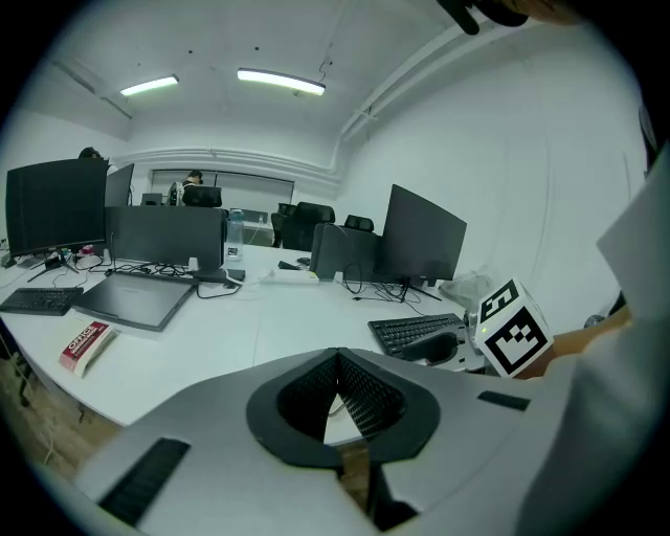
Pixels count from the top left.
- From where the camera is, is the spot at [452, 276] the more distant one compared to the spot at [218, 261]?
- yes
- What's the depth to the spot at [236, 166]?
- The depth is 8.4 ft.
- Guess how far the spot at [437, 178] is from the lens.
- Looks like 3.8 ft.
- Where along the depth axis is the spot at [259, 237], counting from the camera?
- 10.1 ft from the camera.
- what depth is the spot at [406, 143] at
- Approximately 4.9 ft.
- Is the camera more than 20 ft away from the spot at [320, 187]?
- no
